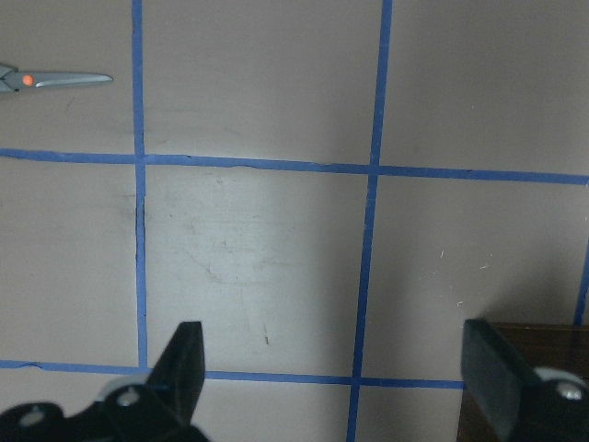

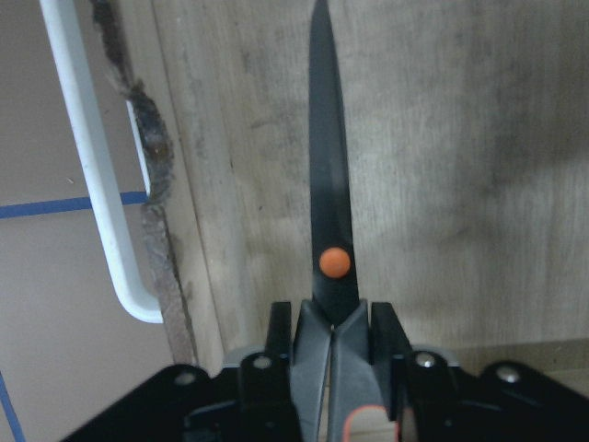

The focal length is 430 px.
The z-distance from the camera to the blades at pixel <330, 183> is 14 centimetres.
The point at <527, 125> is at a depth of 20 centimetres.
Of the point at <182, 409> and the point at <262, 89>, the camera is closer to the point at <182, 409>.
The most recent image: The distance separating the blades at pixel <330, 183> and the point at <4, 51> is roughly 31 centimetres.
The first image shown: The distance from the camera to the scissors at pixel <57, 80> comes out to 41 centimetres.
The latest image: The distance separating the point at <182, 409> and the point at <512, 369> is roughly 8 centimetres.
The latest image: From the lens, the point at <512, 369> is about 10 centimetres away.
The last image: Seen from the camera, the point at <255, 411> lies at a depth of 9 centimetres.
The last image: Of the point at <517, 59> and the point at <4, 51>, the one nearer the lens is the point at <517, 59>.
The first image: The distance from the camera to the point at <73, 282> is 45 centimetres.
